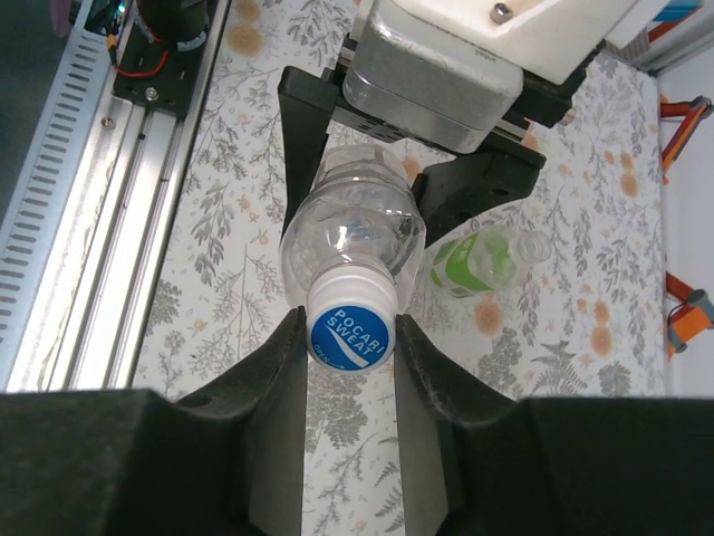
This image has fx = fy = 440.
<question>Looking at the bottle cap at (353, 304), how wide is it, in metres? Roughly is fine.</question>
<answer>0.03 m</answer>
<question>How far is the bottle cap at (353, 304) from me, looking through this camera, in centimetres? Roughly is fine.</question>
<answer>13 cm</answer>
